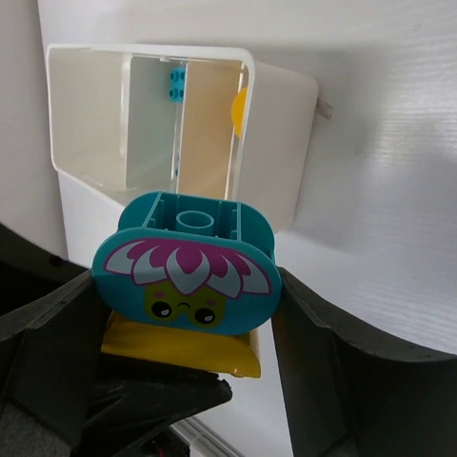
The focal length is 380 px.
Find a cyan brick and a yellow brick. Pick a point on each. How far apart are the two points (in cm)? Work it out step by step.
Cyan brick: at (172, 84), depth ≈ 37.0 cm
Yellow brick: at (182, 347), depth ≈ 13.6 cm
Offset across the image ≈ 18.6 cm
Depth offset = 37.0 - 13.6 = 23.4 cm
Distance = sqrt(offset across the image^2 + depth offset^2) = sqrt(18.6^2 + 23.4^2) = 29.9 cm
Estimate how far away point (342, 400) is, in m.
0.069
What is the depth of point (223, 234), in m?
0.151
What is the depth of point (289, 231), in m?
0.325
